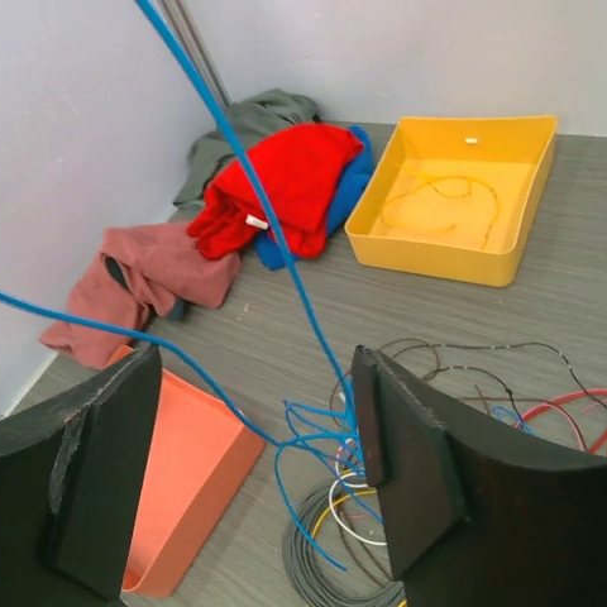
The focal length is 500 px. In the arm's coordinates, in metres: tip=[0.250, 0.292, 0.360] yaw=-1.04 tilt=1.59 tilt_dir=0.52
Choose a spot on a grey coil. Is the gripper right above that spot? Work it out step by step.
Grey coil: pixel (347, 569)
Going straight down, the gripper lands at: (425, 591)
Gap right in the image ≈ -0.060 m
Gap up in the image ≈ 0.020 m
Image right, in the arm's axes = (cos(yaw), sin(yaw)) = (cos(-1.04), sin(-1.04)) = (0.506, -0.862)
Image up, in the arm's axes = (-sin(yaw), cos(yaw)) = (0.862, 0.506)
Move = gap right · image right + gap up · image up = -0.060 · (0.506, -0.862) + 0.020 · (0.862, 0.506) = (-0.013, 0.062) m
New position = tip + move = (0.250, 0.292) + (-0.013, 0.062) = (0.237, 0.354) m
Distance to move = √((-0.013)² + 0.062²) = 0.063 m
Lined up (within 0.02 m)? 0.063 ≥ 0.02, so no
